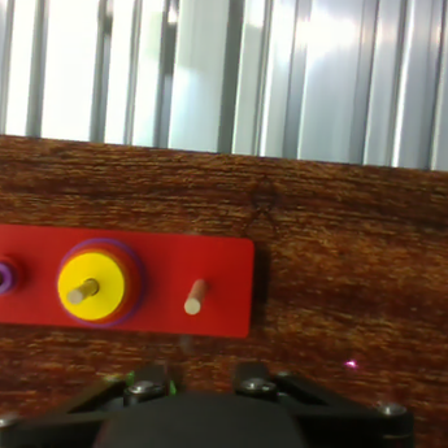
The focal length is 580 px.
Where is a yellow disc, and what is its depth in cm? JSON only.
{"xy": [92, 265], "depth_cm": 31.4}
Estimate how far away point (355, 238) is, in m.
0.345
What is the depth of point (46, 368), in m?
0.358
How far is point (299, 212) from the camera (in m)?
0.347
